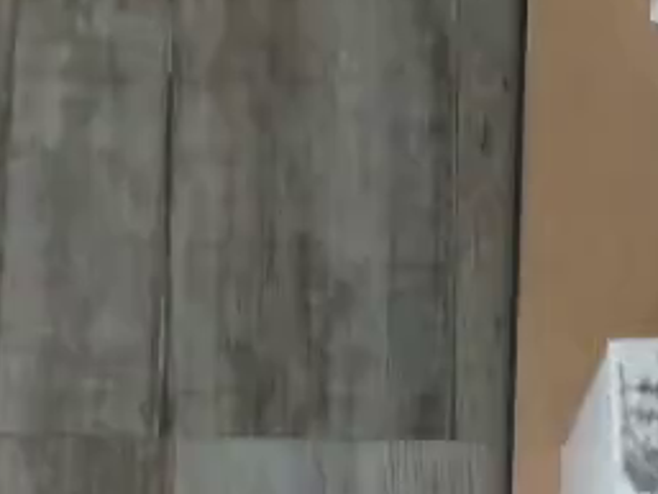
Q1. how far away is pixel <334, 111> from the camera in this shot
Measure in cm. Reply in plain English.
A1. Relative to the camera, pixel <334, 111> sits at a depth of 47.6 cm.

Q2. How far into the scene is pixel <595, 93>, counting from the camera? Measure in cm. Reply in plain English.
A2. The z-distance from the camera to pixel <595, 93> is 39.2 cm.

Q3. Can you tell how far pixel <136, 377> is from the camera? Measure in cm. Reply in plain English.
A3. From the viewpoint of this photo, pixel <136, 377> is 46.3 cm away.

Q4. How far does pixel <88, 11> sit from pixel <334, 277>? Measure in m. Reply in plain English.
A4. distance from pixel <334, 277> to pixel <88, 11> is roughly 0.112 m

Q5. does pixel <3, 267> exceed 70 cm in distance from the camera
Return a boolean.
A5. False

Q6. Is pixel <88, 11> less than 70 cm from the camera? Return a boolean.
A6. True

